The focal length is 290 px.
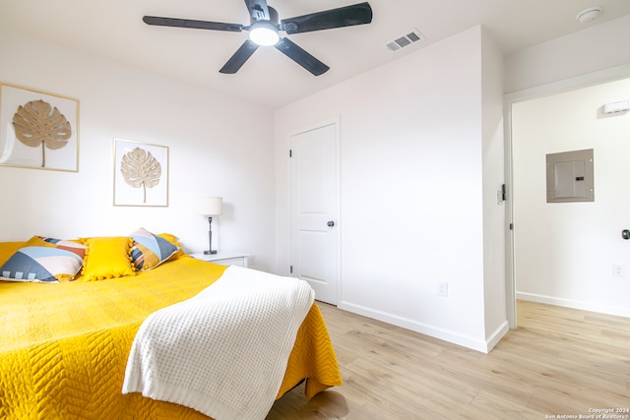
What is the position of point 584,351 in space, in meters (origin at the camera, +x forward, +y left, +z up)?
(2.13, -2.01, -1.06)

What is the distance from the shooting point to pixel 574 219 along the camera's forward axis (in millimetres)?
3168

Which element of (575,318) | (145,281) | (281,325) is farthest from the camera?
(575,318)

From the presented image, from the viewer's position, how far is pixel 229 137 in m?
3.50

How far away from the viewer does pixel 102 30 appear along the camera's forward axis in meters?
2.21

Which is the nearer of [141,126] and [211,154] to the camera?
[141,126]

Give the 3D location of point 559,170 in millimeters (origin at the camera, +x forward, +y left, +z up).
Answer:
(3264, -2788, 449)

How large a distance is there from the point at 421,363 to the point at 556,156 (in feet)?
9.62

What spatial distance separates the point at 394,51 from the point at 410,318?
238 centimetres

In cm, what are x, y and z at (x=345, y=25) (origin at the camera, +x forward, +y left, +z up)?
(170, -18, 110)

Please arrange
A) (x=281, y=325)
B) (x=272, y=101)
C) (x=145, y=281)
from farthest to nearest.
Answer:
(x=272, y=101) → (x=145, y=281) → (x=281, y=325)

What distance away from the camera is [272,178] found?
3.96 meters

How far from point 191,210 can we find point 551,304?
4.19m

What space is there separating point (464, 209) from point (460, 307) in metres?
0.78

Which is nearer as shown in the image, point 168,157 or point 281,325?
point 281,325

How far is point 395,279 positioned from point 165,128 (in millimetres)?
2776

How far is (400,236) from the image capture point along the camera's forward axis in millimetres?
2654

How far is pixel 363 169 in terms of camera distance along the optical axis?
295 centimetres

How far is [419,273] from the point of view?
8.24 feet

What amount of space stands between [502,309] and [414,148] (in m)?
1.60

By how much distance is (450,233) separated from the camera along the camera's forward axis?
233 centimetres

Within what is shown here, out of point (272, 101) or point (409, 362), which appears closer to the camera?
point (409, 362)

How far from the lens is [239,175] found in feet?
11.8
